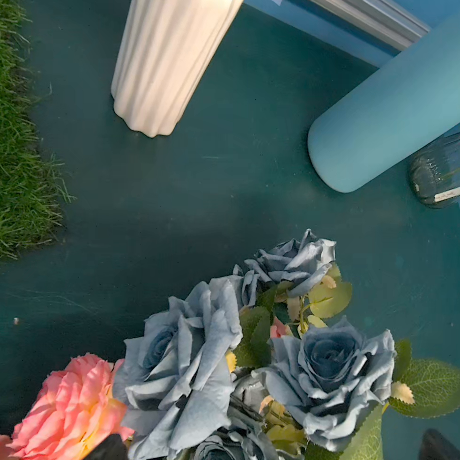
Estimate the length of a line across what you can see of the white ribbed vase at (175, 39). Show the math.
Real size ≈ 5.8 cm
Endpoints: (125, 28), (215, 49)
Size in pixels = √((215 − 125)² + (49 − 28)²) = 92 px
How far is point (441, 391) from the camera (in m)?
0.190
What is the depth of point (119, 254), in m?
0.246
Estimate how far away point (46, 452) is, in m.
0.159
